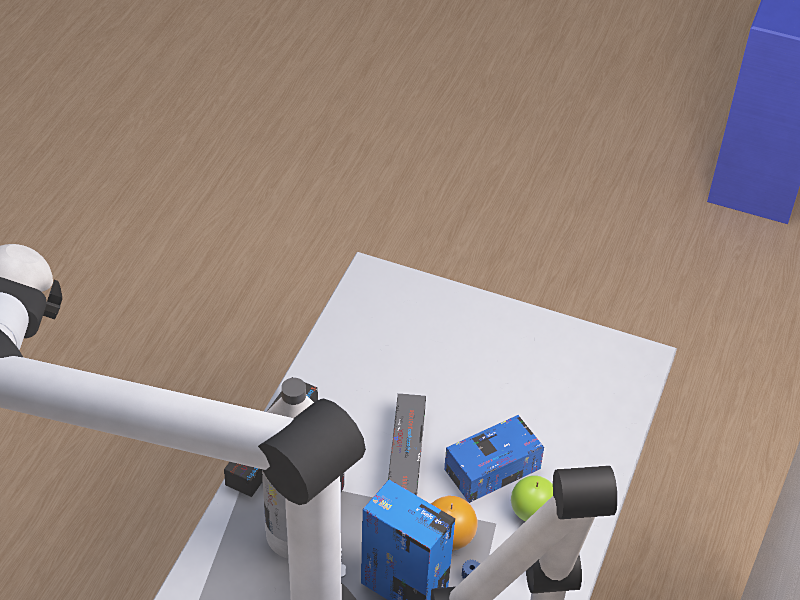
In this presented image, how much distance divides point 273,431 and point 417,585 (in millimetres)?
430

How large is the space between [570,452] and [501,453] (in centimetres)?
12.6

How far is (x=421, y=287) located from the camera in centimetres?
235.2

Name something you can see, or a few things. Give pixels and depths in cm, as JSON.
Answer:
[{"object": "box", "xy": [407, 441], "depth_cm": 209.5}]

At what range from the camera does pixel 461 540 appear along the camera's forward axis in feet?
6.493

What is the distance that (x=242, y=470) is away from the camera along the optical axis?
2050mm

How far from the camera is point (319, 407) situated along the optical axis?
157.0cm

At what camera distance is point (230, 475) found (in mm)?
2054

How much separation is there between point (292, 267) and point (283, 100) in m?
0.568

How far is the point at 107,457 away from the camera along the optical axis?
287.5cm

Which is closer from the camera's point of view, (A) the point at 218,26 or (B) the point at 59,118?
(B) the point at 59,118

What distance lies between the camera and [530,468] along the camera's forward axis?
82.63 inches

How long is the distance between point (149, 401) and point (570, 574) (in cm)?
55.6

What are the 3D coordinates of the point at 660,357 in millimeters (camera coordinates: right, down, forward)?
(397, 88, 2268)

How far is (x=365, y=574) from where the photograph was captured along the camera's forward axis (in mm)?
1954

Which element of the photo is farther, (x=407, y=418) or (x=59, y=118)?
(x=59, y=118)

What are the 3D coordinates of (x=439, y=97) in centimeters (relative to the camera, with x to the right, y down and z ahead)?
(9.7, -49.7, 365.1)

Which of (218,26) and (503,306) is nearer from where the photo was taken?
(503,306)
